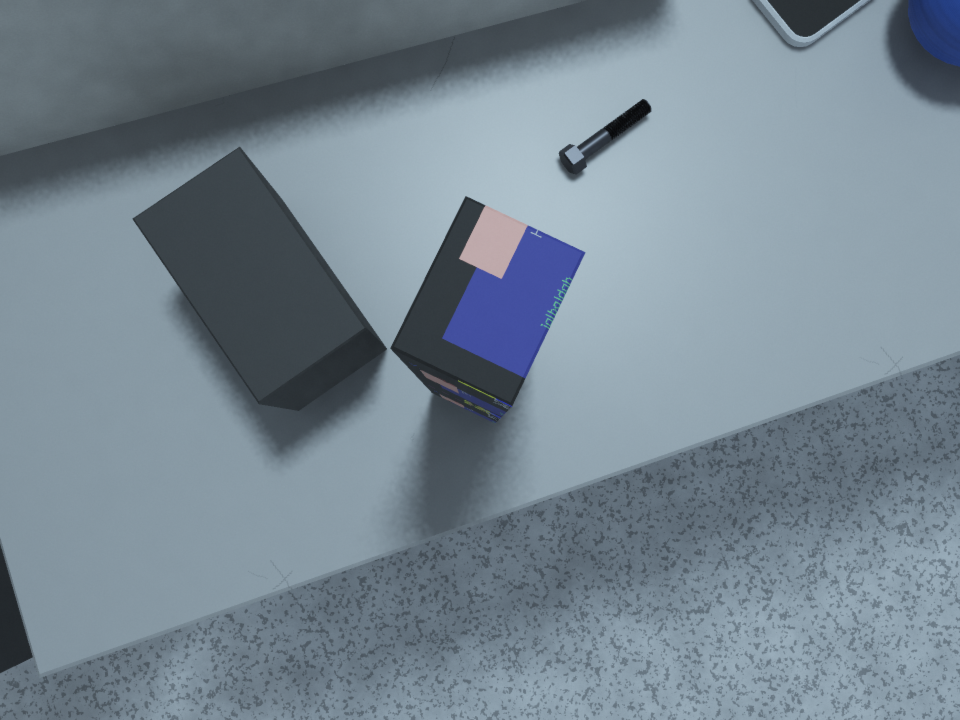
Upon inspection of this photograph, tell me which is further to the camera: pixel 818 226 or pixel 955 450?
pixel 955 450

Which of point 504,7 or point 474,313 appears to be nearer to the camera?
point 474,313

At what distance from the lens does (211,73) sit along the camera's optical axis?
0.397 meters

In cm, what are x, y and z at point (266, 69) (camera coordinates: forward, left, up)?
(40.7, 10.3, 14.0)

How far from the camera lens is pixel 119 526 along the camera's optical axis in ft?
1.319

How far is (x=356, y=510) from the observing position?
403mm

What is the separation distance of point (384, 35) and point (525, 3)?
0.071m

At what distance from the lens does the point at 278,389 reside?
33.2cm

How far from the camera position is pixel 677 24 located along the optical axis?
0.427 meters

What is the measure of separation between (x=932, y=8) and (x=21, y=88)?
408mm

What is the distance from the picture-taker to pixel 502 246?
213mm

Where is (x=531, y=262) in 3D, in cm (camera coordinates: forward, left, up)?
(21.3, -1.3, 2.5)

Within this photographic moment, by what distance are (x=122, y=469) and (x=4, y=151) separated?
0.168 meters

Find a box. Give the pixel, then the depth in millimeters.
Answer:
(259,284), 336 millimeters

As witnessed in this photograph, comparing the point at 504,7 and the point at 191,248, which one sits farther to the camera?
the point at 504,7

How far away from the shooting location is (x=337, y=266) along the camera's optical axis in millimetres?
414

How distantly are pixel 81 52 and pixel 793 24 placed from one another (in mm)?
330

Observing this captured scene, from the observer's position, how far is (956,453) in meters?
1.272
